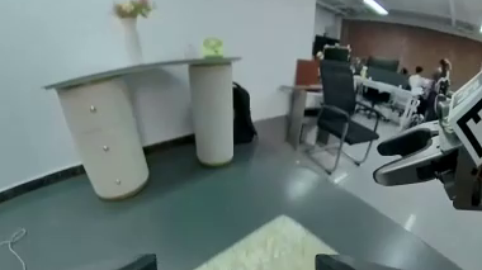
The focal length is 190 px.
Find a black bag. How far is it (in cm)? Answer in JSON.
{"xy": [242, 124], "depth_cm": 171.2}
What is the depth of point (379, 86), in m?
2.933
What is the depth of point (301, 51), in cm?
204.9
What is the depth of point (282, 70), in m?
2.024
